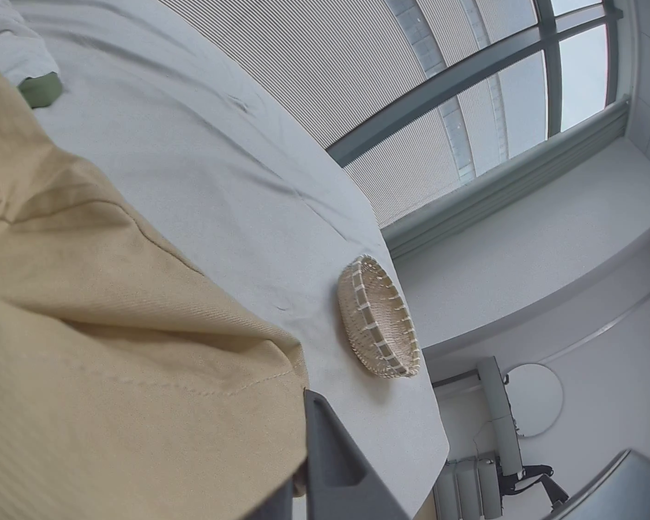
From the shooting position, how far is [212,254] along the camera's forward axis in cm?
26.1

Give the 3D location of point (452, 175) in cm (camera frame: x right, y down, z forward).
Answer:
(88.3, -57.7, 151.6)

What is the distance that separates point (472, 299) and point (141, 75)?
6.549 ft

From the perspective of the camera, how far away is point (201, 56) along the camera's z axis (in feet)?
1.62

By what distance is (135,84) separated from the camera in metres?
0.24

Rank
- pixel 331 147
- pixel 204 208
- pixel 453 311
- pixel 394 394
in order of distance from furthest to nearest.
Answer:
pixel 453 311
pixel 331 147
pixel 394 394
pixel 204 208

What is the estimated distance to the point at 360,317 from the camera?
385 millimetres

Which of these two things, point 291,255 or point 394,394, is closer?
point 291,255

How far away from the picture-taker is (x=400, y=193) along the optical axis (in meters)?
1.59

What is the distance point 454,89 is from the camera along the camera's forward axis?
101.8cm

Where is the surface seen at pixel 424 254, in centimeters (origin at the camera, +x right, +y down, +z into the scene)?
(81.0, -4.6, 189.0)

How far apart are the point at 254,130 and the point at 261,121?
10.3 cm

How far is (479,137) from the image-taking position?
130.0cm

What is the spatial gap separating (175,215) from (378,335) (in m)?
0.33

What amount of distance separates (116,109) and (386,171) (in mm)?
1422

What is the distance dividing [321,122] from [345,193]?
19.71 inches

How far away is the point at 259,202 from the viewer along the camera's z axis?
39.7 centimetres

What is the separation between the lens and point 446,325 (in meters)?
1.64

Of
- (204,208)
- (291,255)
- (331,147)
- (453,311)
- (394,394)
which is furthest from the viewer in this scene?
(453,311)

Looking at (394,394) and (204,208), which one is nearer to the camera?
(204,208)

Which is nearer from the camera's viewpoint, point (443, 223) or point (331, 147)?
point (331, 147)

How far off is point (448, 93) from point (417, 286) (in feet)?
4.36

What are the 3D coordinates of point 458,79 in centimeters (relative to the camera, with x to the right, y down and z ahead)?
(71.3, -92.2, 99.1)
